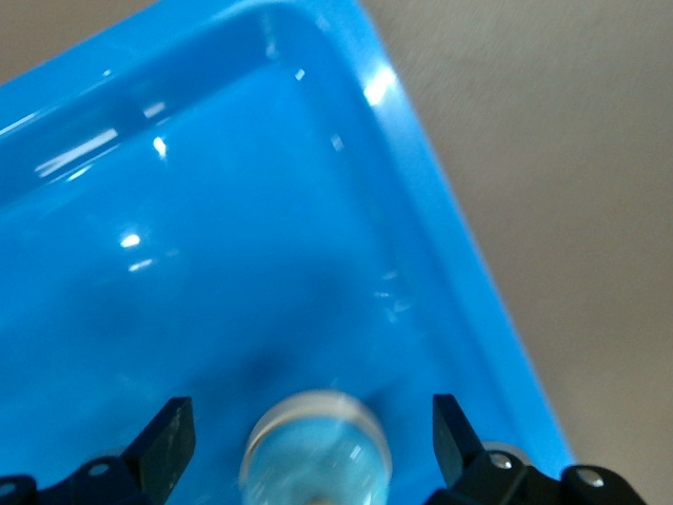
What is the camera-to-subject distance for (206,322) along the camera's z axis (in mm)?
174

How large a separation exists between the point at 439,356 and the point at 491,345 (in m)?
0.035

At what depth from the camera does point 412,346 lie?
0.592 feet

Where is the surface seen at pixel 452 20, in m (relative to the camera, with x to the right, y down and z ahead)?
(0.047, -0.094, 0.164)

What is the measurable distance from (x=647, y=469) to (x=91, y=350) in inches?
10.57

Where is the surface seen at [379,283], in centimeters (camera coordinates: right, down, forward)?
(1.9, 1.3, 17.5)

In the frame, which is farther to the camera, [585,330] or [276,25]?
[585,330]

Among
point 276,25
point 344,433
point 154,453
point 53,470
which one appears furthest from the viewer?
point 53,470

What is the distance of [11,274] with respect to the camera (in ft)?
0.547

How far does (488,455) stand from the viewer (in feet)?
0.348

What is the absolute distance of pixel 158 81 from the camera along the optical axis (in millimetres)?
141

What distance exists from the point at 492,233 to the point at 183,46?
139mm

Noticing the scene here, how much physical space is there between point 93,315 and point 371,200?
12.7 cm

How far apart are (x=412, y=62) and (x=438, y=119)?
0.082ft

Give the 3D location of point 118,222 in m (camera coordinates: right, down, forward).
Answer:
(-0.089, -0.012, 0.166)

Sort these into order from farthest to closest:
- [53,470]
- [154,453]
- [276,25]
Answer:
[53,470]
[276,25]
[154,453]

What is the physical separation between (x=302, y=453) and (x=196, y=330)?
6.7 centimetres

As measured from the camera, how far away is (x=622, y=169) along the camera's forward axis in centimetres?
17.6

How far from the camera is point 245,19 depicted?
0.134m

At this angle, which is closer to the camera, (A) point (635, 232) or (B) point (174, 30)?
(B) point (174, 30)

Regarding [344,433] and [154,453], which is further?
[344,433]

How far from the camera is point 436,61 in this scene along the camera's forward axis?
6.53 inches

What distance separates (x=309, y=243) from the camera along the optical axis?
171 mm
